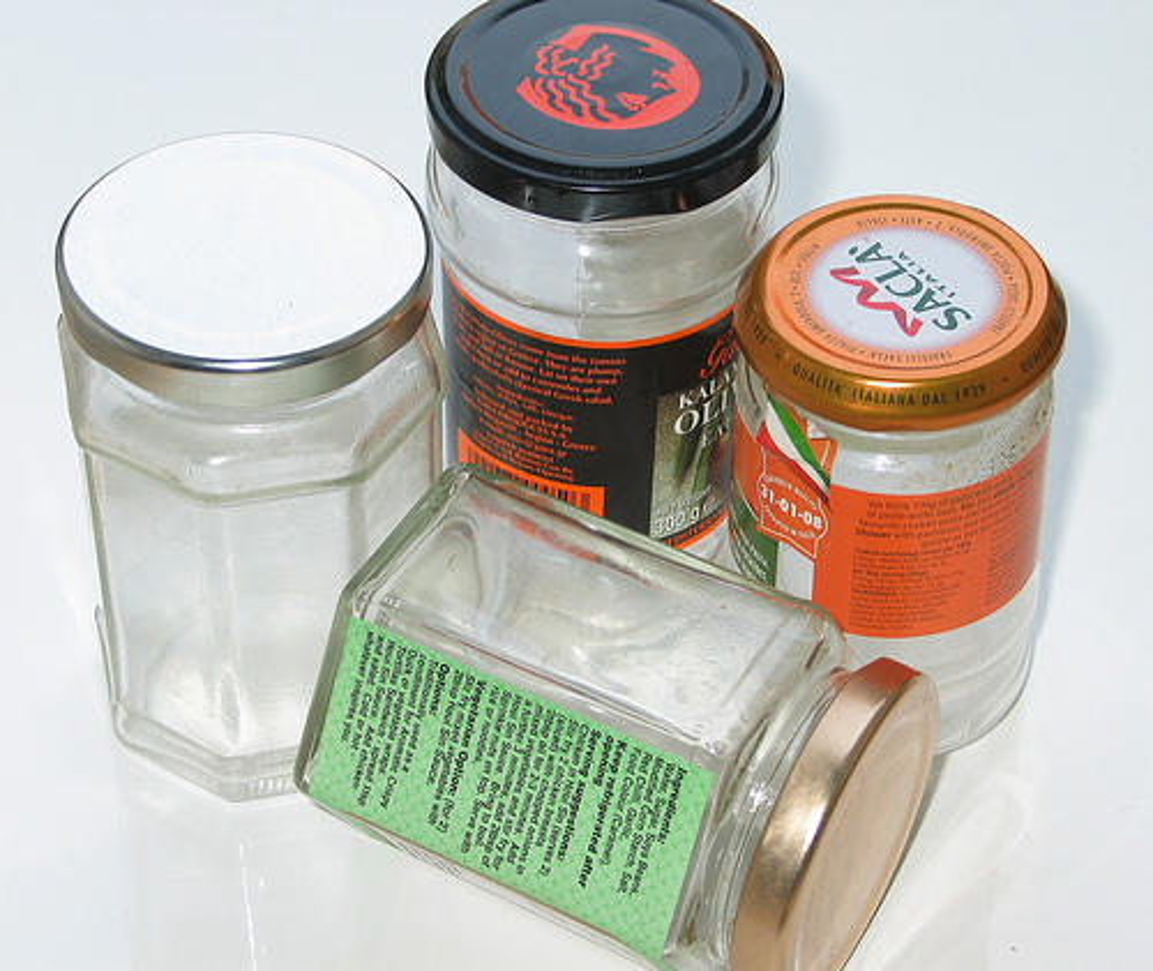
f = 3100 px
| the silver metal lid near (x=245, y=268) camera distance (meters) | 0.588 |
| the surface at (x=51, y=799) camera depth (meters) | 0.642 |
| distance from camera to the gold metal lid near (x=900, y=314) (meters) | 0.605 |
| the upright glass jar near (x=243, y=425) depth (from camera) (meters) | 0.591 |
